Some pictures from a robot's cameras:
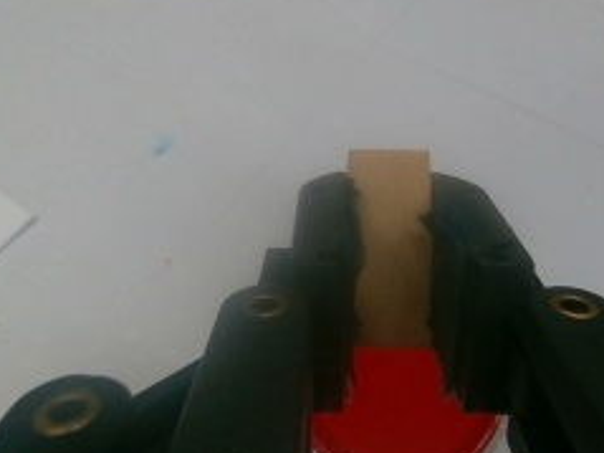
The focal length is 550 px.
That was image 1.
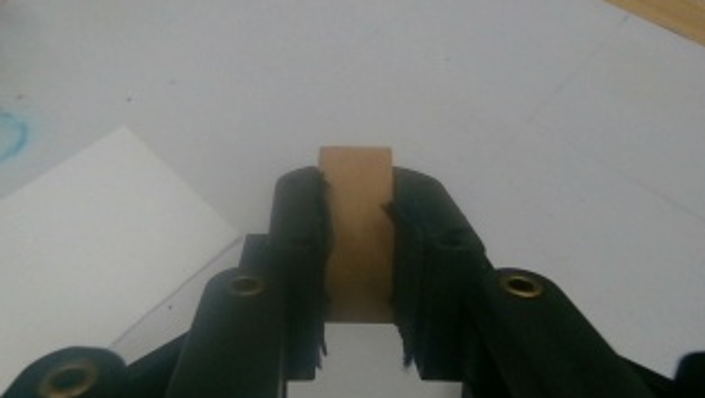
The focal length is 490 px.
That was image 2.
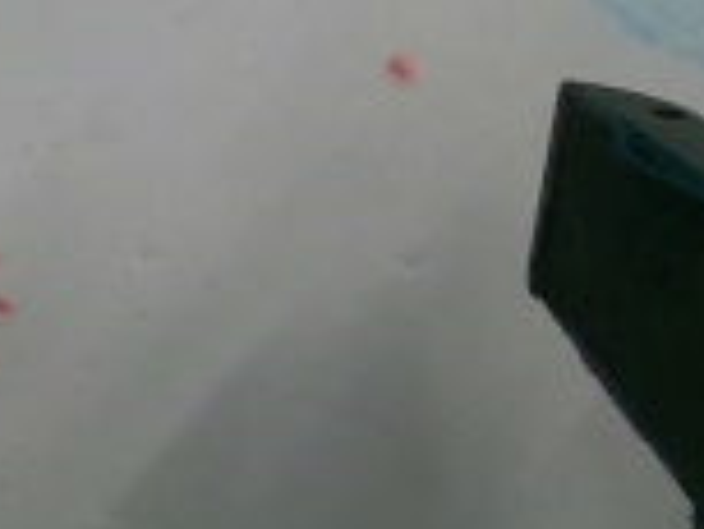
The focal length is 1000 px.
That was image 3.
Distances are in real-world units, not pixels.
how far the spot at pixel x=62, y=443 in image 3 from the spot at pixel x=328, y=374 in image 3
About 3.7 cm apart.
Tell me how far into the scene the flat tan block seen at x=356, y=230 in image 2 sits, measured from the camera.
Its depth is about 9.5 cm.
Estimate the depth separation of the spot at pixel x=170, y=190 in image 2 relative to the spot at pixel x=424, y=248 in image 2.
Something like 17.5 cm.
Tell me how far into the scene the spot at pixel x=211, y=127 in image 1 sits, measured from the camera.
The camera is 26.4 cm from the spot at pixel x=211, y=127 in image 1.
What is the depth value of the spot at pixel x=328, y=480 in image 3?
12.7 cm from the camera.
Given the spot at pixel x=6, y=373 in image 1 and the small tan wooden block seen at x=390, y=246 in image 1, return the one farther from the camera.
The spot at pixel x=6, y=373 in image 1 sits farther back.
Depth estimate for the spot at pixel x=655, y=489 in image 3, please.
The depth is 12.4 cm.
